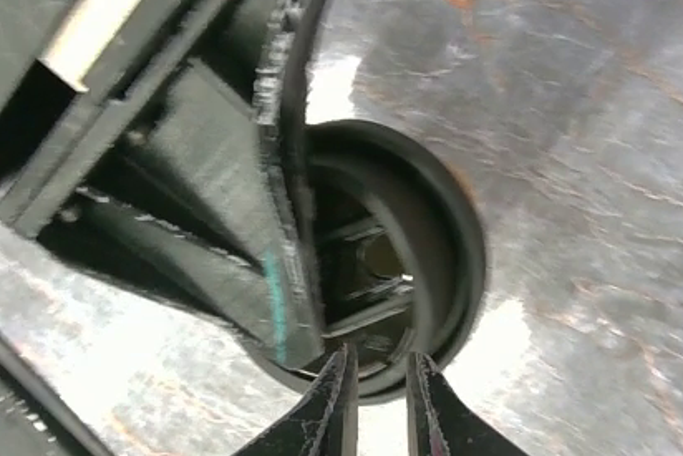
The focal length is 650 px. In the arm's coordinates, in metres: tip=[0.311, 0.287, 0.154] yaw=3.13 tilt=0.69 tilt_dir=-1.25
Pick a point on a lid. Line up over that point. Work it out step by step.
Lid: at (443, 232)
Where the gripper would land: (410, 328)
Offset right in the picture ≈ 0.007 m
Offset up in the picture ≈ 0.025 m
Picture right, in the arm's axes = (cos(yaw), sin(yaw)) = (cos(3.13), sin(3.13)) = (-1.000, 0.012)
Picture up, in the arm's axes = (-sin(yaw), cos(yaw)) = (-0.012, -1.000)
Move = offset right × picture right + offset up × picture up = 0.007 × (-1.000, 0.012) + 0.025 × (-0.012, -1.000) = (-0.007, -0.025) m
Target = tip + move = (0.311, 0.287) + (-0.007, -0.025) = (0.304, 0.262) m
Distance to move = √((-0.007)² + (-0.025)²) = 0.026 m
Already lined up (within 0.02 m)? 0.026 ≥ 0.02, so no
